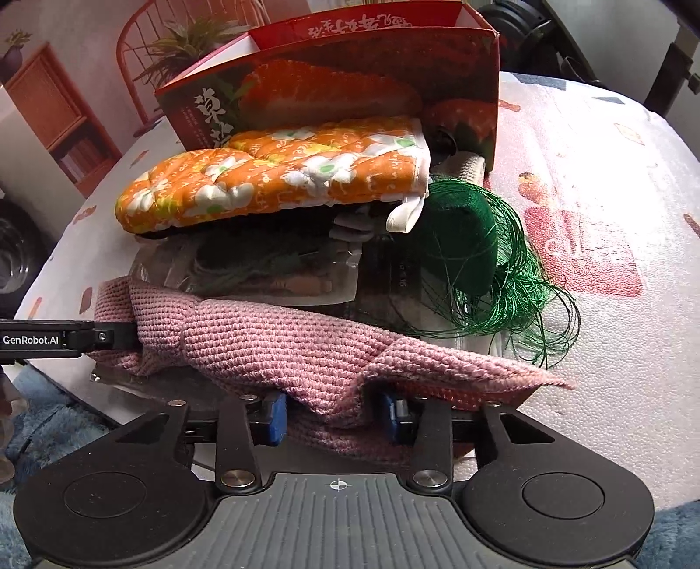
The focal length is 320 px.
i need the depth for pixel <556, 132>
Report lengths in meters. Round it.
0.27 meters

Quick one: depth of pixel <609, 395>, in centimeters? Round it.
14 centimeters

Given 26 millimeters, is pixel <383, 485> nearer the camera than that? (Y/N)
N

